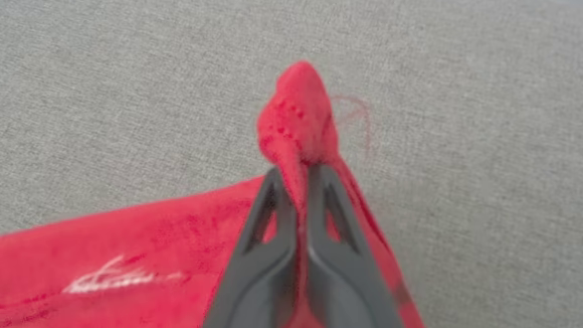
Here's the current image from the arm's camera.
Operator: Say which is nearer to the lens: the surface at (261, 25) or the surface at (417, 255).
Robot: surface at (417, 255)
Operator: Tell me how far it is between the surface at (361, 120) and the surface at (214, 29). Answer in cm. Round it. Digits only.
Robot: 11
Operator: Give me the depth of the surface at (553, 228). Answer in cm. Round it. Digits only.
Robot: 22
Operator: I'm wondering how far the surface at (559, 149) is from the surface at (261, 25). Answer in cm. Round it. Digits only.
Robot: 18
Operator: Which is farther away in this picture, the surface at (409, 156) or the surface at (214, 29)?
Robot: surface at (214, 29)
